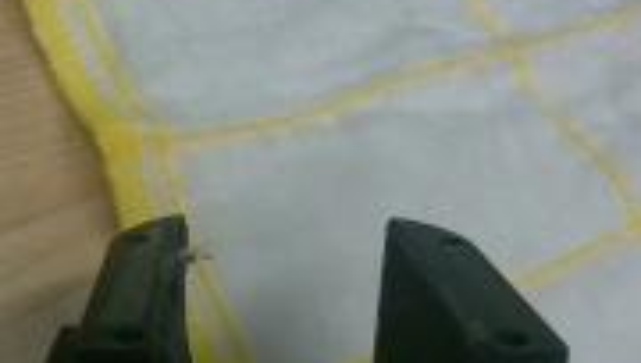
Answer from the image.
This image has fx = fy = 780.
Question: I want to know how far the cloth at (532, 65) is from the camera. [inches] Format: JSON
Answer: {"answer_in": 7.0}

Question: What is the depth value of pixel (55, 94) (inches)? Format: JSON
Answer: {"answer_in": 5.5}

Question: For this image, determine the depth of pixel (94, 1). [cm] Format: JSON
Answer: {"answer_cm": 15.6}

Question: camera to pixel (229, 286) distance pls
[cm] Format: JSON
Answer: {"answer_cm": 12.7}

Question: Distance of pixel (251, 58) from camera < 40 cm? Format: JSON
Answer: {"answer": true}

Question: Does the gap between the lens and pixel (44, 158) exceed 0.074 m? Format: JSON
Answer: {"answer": true}

